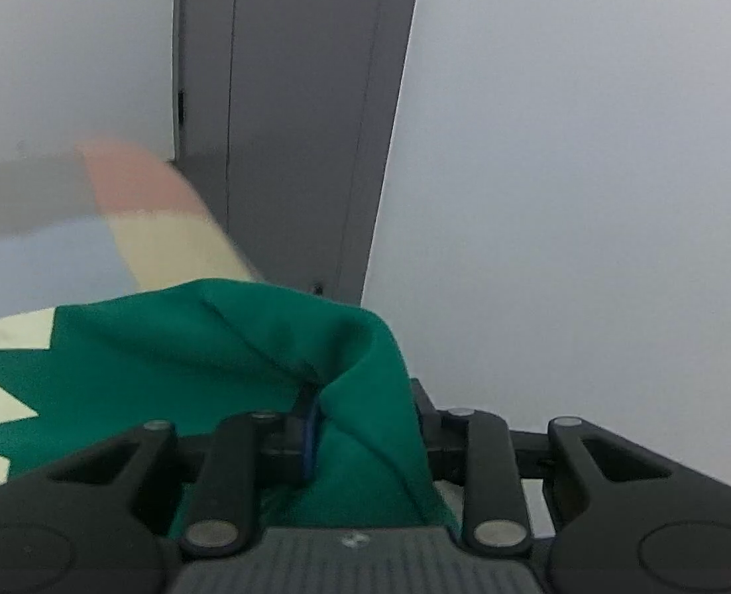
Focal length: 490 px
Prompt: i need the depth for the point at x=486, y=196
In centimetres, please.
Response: 65.4

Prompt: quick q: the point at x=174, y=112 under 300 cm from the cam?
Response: yes

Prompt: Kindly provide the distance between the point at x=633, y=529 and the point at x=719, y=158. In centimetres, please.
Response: 49.0

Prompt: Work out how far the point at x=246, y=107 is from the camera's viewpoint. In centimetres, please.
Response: 112.0

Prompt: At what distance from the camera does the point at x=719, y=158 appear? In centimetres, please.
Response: 38.7

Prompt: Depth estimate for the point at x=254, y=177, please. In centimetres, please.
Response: 119.9

